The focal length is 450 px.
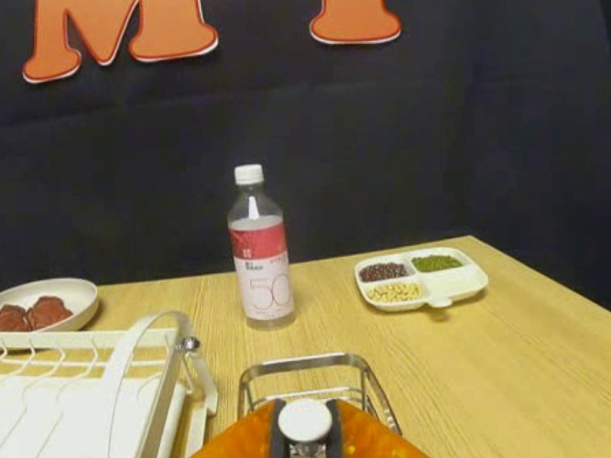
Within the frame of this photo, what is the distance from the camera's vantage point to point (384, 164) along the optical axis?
0.709 m

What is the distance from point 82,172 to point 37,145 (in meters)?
0.103

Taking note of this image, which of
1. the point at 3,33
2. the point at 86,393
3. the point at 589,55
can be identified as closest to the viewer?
the point at 86,393

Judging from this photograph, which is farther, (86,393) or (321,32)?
(321,32)

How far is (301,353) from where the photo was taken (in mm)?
410

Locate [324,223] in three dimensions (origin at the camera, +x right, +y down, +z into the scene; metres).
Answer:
(0.031, -0.010, 0.723)

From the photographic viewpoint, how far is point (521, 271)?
0.523m

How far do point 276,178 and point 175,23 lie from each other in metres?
0.332

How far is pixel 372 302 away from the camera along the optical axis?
47.0cm

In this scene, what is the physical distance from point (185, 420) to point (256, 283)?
0.179 meters

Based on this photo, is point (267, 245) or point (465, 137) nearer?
point (267, 245)

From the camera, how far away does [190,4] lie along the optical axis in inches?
24.07

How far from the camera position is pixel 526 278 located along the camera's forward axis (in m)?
0.501

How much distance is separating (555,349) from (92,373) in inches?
16.84

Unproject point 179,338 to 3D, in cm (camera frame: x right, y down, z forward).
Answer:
(-9.1, 9.1, 30.8)

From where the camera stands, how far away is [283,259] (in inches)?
17.80

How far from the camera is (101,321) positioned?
52.2 cm

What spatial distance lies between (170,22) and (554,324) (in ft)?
2.314

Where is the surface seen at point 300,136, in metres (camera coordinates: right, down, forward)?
(-0.008, -0.165, 0.682)

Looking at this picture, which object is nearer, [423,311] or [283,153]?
[423,311]

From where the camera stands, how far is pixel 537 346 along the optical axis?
357mm

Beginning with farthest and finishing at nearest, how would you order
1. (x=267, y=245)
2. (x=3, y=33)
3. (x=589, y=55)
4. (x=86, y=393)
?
1. (x=589, y=55)
2. (x=3, y=33)
3. (x=267, y=245)
4. (x=86, y=393)

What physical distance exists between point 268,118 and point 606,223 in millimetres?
719
